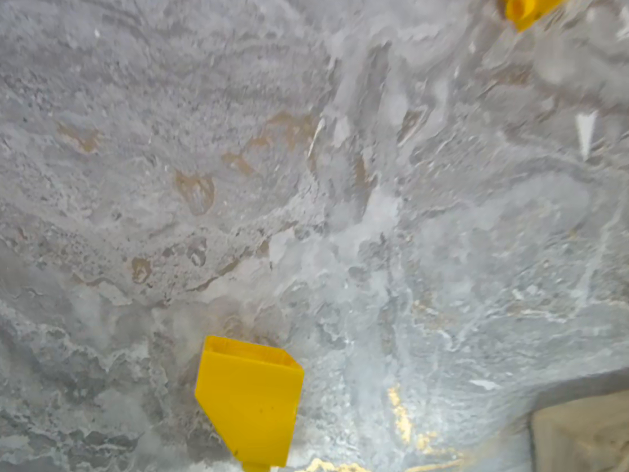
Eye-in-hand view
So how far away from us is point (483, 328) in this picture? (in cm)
16.6 centimetres
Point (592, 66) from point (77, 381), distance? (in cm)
24.3 centimetres
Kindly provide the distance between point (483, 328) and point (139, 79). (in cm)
16.4 centimetres
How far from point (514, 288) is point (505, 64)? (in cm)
8.8 centimetres
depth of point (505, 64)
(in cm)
17.7 centimetres
